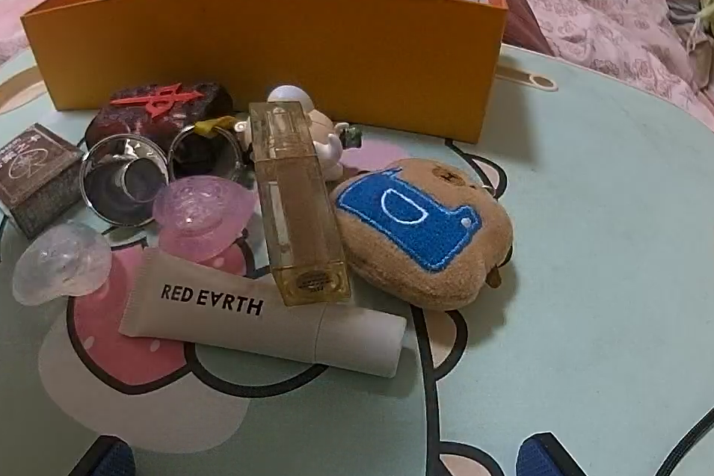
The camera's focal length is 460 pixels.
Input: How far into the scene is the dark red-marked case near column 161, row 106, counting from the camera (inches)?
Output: The dark red-marked case near column 161, row 106 sits about 6.6 inches away.
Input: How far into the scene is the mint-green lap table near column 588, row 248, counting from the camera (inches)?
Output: The mint-green lap table near column 588, row 248 sits about 6.1 inches away.
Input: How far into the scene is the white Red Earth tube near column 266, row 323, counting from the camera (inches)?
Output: The white Red Earth tube near column 266, row 323 sits about 4.7 inches away.
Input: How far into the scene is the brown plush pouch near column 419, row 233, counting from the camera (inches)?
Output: The brown plush pouch near column 419, row 233 sits about 4.7 inches away.
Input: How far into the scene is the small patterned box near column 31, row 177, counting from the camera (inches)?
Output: The small patterned box near column 31, row 177 sits about 6.1 inches away.
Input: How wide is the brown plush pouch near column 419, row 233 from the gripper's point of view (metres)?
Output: Around 0.052 metres, I'd say.
